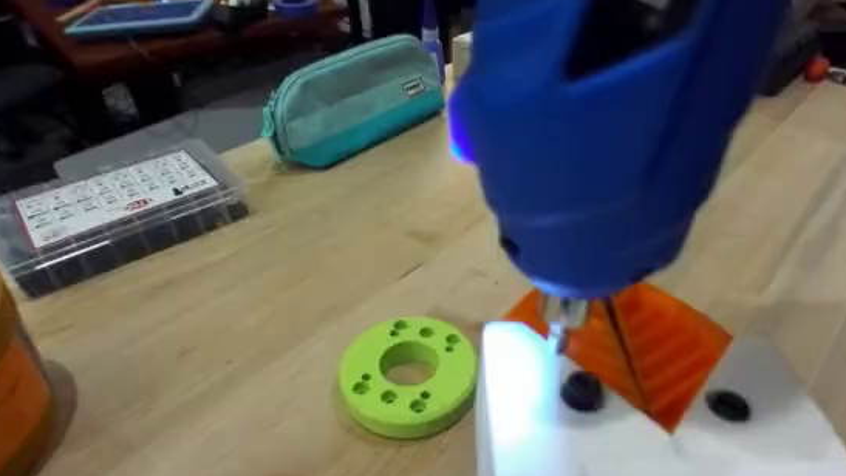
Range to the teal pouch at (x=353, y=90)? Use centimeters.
62.5 cm from the camera.

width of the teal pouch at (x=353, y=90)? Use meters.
0.106 m or so.

